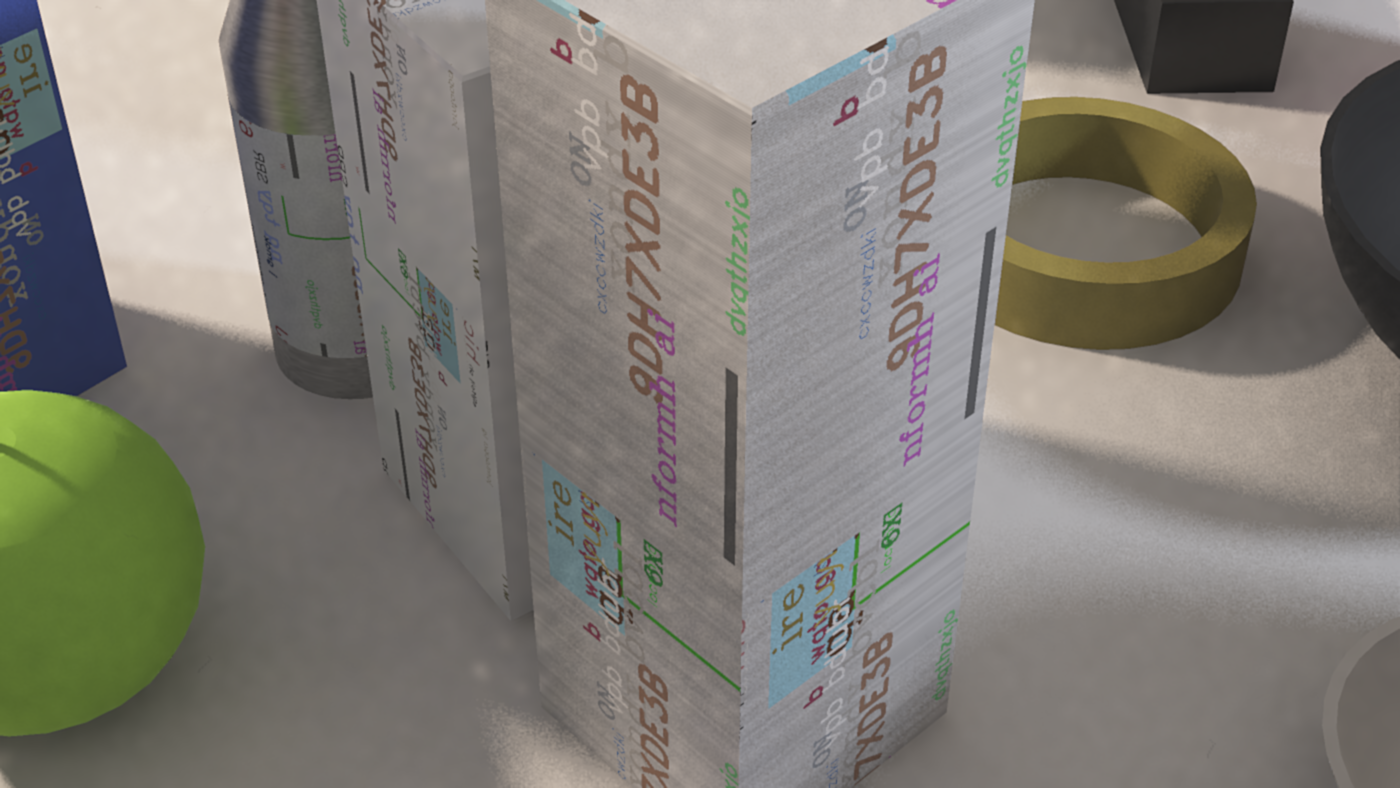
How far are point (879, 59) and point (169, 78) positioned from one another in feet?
1.373

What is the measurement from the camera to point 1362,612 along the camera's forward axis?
1.630ft

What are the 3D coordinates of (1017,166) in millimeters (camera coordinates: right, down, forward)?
(100, -71, 631)

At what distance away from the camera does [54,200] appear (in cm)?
52.1

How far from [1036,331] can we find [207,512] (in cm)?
23.5

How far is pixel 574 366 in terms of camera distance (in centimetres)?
38.6

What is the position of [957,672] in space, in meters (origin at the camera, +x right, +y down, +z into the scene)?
(0.062, 0.067, 0.482)

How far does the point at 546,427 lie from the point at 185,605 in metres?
0.106

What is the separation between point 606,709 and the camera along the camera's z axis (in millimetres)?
447

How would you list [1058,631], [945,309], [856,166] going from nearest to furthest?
[856,166] < [945,309] < [1058,631]

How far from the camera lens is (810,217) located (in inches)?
13.08

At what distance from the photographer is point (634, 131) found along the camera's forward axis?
13.13 inches

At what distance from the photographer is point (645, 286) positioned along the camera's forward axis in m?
0.353

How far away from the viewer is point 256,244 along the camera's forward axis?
539 millimetres

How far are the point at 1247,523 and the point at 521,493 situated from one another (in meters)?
0.191

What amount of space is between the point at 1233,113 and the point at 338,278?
0.311 metres

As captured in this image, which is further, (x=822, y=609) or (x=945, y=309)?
(x=822, y=609)

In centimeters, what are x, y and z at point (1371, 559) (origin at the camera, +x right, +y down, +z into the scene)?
(17.1, 4.2, 51.1)

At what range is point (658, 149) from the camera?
0.331m

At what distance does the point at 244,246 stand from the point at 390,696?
18.9cm

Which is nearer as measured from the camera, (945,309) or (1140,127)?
(945,309)

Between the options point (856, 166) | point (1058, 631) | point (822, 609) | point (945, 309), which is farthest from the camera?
point (1058, 631)

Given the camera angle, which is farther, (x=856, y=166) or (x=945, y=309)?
(x=945, y=309)
